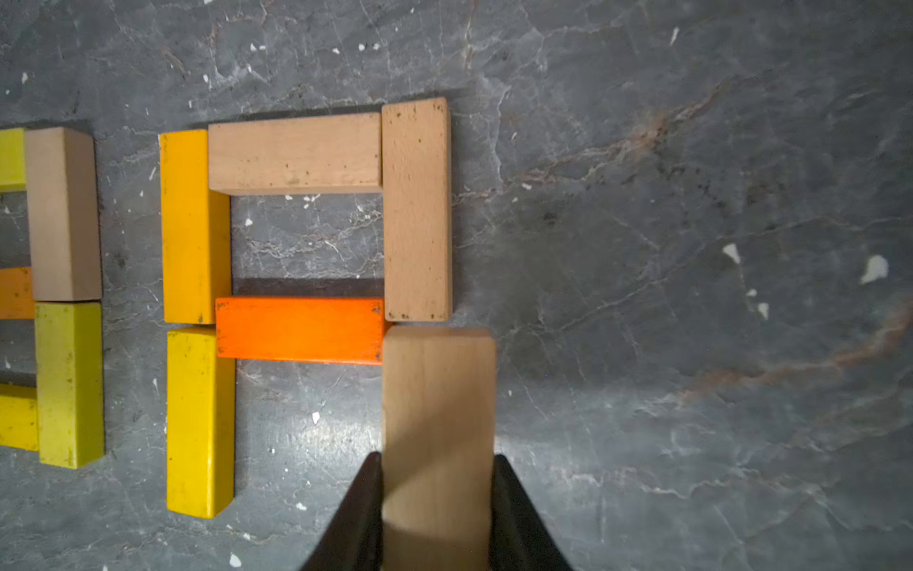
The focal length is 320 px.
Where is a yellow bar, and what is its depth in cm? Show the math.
Pixel: (68, 324)
Endpoints: (67, 303), (72, 468)
Span in pixels = sqrt((72 - 67)^2 + (468 - 303)^2) = 165 px
Physical span: about 8.9 cm
Depth = focal length * physical span / span in pixels = 320 * 8.9 / 165 = 17.3 cm
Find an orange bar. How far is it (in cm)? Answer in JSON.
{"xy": [305, 329], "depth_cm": 15.3}
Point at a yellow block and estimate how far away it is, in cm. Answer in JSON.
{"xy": [201, 375], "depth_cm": 16.4}
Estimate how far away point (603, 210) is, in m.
0.139
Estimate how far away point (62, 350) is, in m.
0.181
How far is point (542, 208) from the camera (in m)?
0.144
